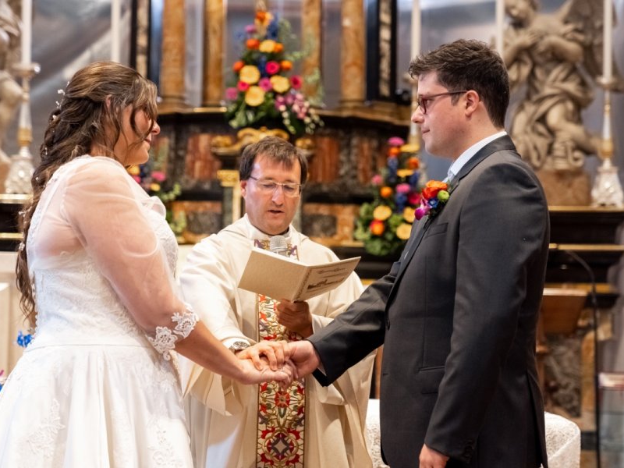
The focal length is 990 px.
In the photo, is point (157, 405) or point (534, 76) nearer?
point (157, 405)

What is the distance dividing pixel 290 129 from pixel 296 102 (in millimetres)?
178

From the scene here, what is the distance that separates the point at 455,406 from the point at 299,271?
837mm

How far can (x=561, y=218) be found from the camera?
6.96m

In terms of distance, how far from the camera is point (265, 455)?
368cm

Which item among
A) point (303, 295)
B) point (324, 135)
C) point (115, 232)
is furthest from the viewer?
point (324, 135)

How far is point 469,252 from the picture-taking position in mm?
2688

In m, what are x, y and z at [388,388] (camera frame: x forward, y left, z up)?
(2.90, -0.23, -0.45)

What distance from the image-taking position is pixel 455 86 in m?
2.92

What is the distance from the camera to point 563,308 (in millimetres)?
6295

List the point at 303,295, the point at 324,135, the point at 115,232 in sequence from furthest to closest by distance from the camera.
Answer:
1. the point at 324,135
2. the point at 303,295
3. the point at 115,232

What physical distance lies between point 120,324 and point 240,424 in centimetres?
98

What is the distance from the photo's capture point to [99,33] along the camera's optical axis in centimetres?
859

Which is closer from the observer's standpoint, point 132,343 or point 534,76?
point 132,343

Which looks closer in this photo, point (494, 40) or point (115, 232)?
point (115, 232)

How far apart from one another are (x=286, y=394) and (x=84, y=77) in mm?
1487

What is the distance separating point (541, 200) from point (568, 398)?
452cm

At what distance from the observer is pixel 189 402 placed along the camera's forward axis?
12.1 feet

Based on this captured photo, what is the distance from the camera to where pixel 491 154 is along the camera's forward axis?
2851 mm

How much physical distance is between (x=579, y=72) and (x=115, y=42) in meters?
3.52

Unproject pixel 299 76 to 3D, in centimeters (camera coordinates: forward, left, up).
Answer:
(728, 9, 116)

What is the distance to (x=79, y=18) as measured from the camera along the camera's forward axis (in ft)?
28.0

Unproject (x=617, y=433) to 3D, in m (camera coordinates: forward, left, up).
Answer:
(7.21, -2.22, -1.45)
